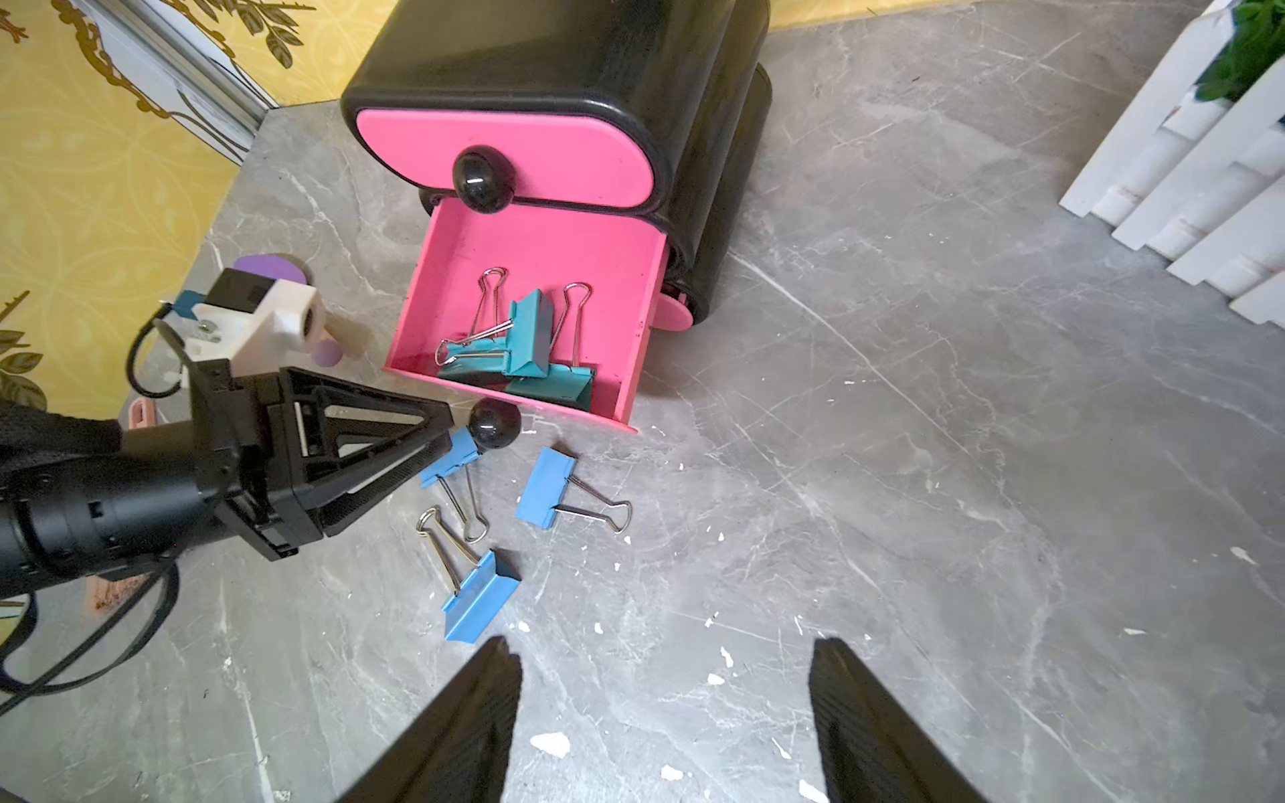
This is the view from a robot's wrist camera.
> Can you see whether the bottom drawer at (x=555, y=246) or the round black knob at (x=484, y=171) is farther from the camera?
The farther one is the bottom drawer.
